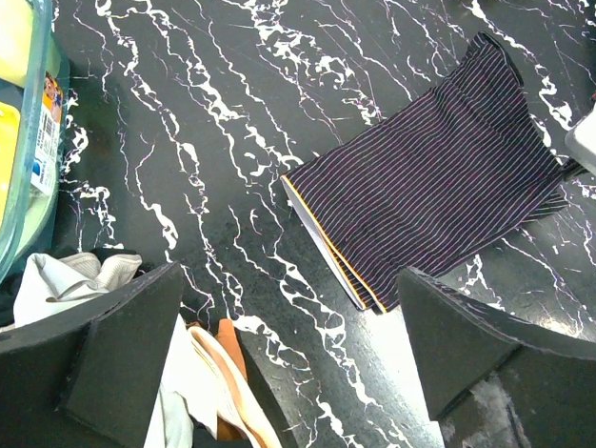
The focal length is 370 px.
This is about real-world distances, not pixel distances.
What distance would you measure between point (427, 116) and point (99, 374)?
0.386 meters

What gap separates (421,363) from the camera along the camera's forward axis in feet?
0.409

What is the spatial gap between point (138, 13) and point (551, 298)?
21.66 inches

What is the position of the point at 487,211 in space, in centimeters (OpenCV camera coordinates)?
(18.3, -1.2, 35.7)

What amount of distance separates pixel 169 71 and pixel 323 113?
0.185 m

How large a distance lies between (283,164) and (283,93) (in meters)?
0.086

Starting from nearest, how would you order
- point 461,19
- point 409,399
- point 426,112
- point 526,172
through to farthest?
point 409,399 < point 526,172 < point 426,112 < point 461,19

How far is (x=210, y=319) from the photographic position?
33.8 centimetres

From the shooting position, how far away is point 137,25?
44.9 centimetres

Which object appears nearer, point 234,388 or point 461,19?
point 234,388

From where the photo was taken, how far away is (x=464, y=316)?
0.309ft

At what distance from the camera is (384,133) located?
15.03 inches

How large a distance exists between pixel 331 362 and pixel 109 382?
259mm

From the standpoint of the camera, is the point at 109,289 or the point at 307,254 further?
the point at 307,254

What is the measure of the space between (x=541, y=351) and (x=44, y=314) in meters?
0.297

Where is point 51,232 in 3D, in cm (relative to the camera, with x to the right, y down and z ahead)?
(-24.6, 0.8, 36.7)

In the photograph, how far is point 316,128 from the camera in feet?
1.291

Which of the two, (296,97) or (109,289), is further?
(296,97)

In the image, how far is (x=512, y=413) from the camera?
7.3 cm

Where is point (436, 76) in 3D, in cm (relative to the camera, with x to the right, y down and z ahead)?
(15.2, -16.2, 40.7)

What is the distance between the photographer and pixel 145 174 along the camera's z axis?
15.19 inches

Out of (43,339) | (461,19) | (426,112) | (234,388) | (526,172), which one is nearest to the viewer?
(43,339)

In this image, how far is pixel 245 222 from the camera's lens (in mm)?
365
